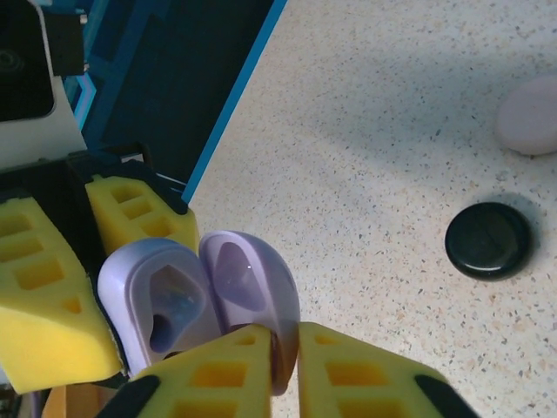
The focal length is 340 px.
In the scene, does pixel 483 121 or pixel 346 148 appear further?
pixel 346 148

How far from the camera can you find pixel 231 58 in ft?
2.067

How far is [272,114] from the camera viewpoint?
0.482 metres

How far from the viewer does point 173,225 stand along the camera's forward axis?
0.386ft

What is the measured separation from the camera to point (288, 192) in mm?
401

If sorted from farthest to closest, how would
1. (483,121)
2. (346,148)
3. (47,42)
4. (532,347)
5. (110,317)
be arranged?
1. (346,148)
2. (483,121)
3. (532,347)
4. (47,42)
5. (110,317)

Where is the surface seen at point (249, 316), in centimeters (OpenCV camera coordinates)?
(-0.7, 2.6, 8.4)

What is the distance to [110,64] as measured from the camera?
0.552 metres

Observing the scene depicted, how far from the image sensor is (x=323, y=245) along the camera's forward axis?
33.2 centimetres

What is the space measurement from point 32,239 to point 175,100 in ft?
1.878

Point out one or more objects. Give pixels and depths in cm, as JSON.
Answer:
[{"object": "pale pink case", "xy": [529, 115], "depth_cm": 20.2}, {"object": "closed black round case", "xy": [487, 240], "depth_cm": 20.0}, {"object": "raised lid", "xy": [253, 279], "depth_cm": 8.3}]

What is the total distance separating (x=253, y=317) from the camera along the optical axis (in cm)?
8.3

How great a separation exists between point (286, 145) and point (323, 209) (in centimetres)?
12.3

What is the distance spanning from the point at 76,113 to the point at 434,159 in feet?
1.836

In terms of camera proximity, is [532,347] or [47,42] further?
[532,347]

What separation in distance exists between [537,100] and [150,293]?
23.6 cm

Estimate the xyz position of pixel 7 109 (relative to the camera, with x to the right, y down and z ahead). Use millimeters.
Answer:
(-93, -35, 116)

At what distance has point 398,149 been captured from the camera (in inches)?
11.62
